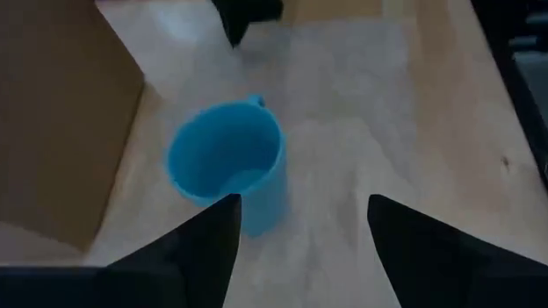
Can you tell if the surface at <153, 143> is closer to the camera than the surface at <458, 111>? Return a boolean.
false
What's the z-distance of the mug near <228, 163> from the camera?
The camera is 280 mm from the mug near <228, 163>.
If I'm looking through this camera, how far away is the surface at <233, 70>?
Somewhere near 404 mm.
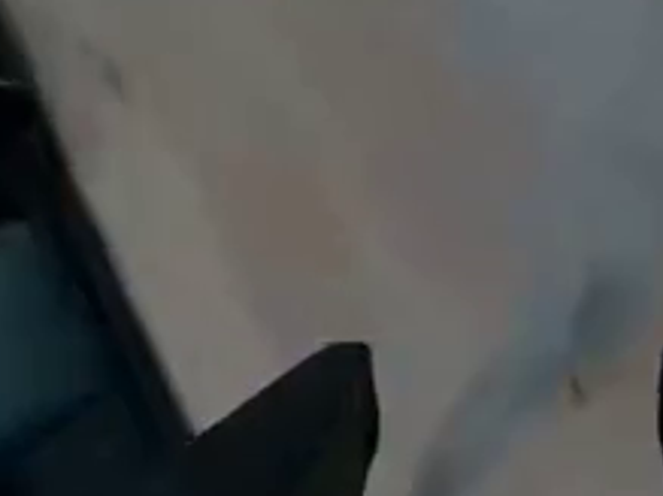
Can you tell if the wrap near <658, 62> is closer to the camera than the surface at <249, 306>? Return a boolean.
true
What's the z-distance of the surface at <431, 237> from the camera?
The camera is 240 mm from the surface at <431, 237>.
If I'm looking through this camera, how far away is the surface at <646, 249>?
Somewhere near 218 mm.
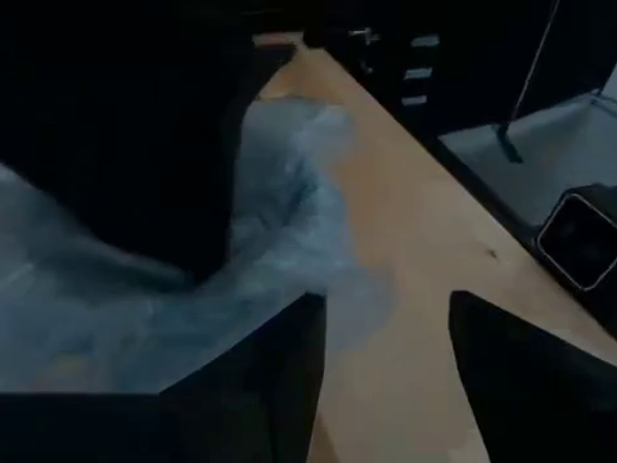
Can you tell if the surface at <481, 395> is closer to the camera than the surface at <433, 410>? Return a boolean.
true
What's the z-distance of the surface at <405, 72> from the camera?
The camera is 595 mm from the surface at <405, 72>.
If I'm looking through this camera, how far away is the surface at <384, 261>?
Somewhere near 244 mm.
